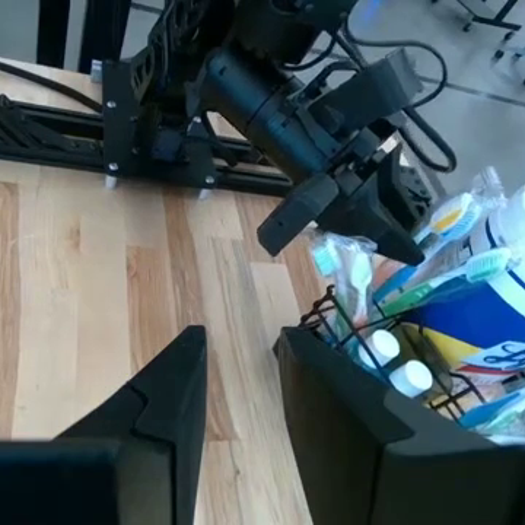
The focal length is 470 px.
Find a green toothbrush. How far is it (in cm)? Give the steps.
Pixel: (487, 263)
Endpoints: (389, 301), (512, 256)
Span in the image = √((512 − 389)² + (301 − 256)²) = 131 px
True span ≈ 9.3 cm
Distance from the camera = focal length × true span / span in the image = 470 × 9.3 / 131 = 33.4 cm
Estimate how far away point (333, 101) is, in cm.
31.0
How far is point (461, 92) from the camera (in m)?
3.290
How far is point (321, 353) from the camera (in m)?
0.088
